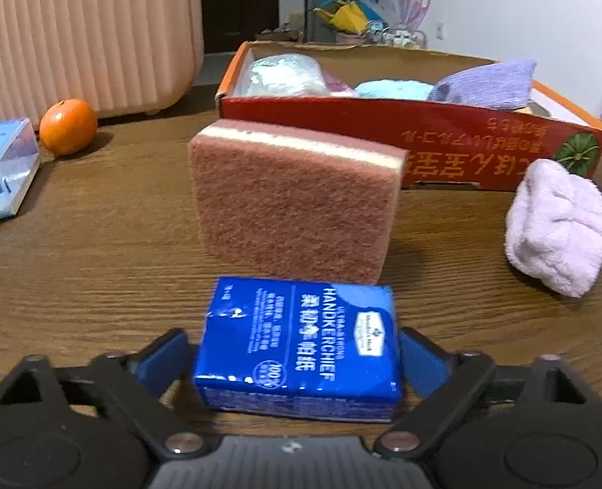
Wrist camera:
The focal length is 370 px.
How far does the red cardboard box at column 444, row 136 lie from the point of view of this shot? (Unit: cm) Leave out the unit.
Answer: 23.0
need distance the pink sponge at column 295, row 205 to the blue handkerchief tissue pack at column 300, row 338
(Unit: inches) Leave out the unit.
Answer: 2.3
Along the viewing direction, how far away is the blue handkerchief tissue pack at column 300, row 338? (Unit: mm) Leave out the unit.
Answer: 133
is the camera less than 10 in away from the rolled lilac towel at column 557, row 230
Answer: yes
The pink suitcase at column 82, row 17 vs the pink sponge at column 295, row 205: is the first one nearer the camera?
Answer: no
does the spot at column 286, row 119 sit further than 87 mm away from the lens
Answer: yes
